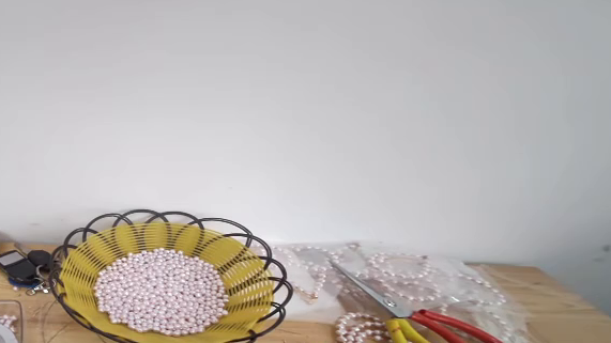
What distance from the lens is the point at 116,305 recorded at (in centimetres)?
24.7

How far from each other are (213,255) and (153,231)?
0.246 ft

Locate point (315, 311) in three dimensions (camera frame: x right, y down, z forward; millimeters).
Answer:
(25, 180, 362)

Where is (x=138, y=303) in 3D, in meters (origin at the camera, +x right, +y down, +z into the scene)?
(-0.124, 0.146, 0.260)

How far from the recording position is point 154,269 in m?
0.32

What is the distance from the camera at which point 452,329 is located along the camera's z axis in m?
0.40

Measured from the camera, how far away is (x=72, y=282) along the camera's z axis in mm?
233

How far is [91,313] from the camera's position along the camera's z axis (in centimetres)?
21.8

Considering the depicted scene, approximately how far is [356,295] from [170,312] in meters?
0.20

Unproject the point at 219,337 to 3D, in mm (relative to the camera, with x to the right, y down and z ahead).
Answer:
(-44, 158, 233)

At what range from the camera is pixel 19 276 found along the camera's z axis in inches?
9.48

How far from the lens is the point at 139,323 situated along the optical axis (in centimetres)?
23.9

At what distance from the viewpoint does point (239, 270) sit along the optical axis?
348 millimetres

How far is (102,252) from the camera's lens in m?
0.30
